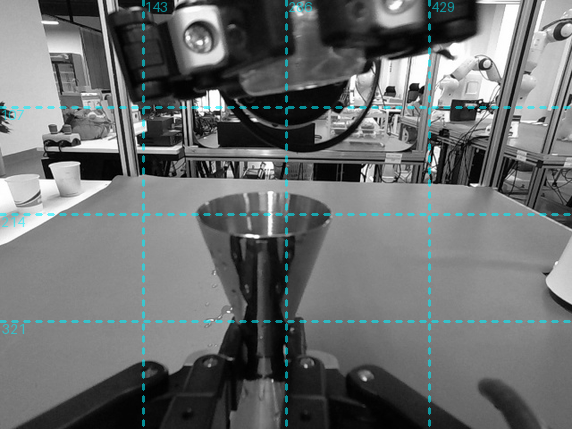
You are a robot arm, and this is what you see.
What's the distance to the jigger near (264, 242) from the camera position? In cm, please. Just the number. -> 10.1
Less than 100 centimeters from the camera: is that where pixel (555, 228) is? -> yes
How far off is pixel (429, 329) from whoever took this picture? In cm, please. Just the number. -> 44.9
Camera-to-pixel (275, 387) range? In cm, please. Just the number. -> 12.9
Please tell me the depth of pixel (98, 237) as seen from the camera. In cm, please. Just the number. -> 69.4
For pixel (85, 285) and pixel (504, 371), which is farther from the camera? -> pixel (85, 285)
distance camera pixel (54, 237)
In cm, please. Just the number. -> 68.9
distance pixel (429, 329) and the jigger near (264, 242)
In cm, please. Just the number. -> 42.2
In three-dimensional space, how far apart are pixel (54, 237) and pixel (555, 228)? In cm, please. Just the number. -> 108.6
